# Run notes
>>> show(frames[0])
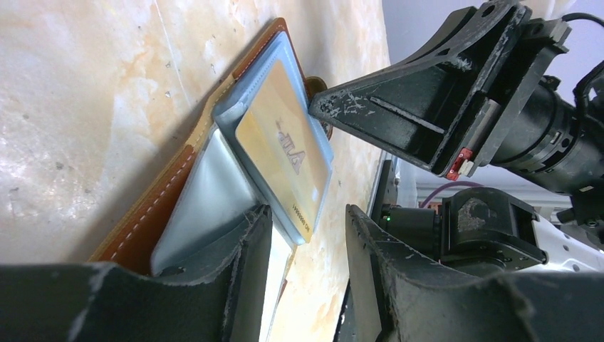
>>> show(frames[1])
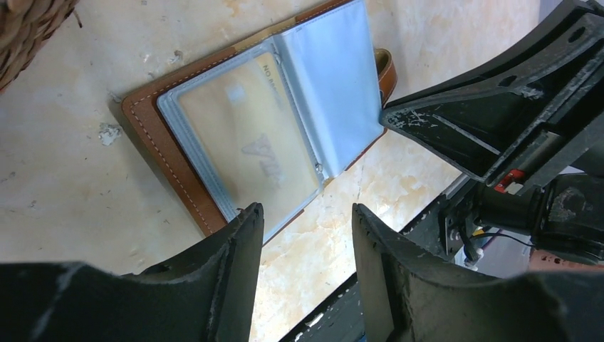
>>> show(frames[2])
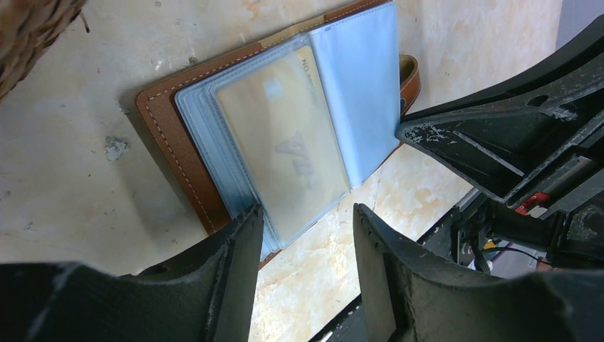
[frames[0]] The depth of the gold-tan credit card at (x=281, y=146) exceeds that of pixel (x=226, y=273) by seventy-eight millimetres.
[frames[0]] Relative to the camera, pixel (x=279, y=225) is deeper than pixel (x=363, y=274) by sixty-one millimetres.
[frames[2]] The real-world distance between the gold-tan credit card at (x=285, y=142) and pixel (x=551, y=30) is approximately four hundred ninety-one millimetres.
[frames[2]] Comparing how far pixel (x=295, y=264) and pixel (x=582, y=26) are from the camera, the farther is pixel (x=582, y=26).
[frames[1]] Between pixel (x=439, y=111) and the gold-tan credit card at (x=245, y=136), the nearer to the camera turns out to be the gold-tan credit card at (x=245, y=136).
